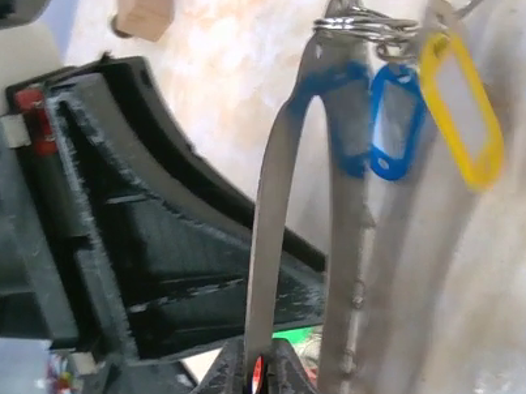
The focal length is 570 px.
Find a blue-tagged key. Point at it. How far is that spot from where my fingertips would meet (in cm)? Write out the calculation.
Where the fingertips would meet: pixel (259, 349), depth ≈ 14.9 cm
Blue-tagged key: pixel (398, 110), depth ≈ 20.4 cm
Ahead = object depth − fingertip depth = 20.4 − 14.9 = 5.5 cm
Right of the fingertips ≈ 4.9 cm
Down from the fingertips ≈ -7.9 cm
Distance = √(ahead² + right² + down²) = √(5.5² + 4.9² + (-7.9)²) = 10.8 cm
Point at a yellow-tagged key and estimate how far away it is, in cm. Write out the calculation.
Location: (456, 98)
Opposite edges: (429, 35), (492, 183)
Apparent size = √((492 − 429)² + (183 − 35)²) = 161 px
True size ≈ 5.0 cm
Depth = focal length × true size / apparent size = 570 × 5.0 / 161 = 17.7 cm
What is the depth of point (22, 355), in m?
0.606
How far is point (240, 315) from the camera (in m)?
0.207
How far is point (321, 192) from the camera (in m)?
0.251
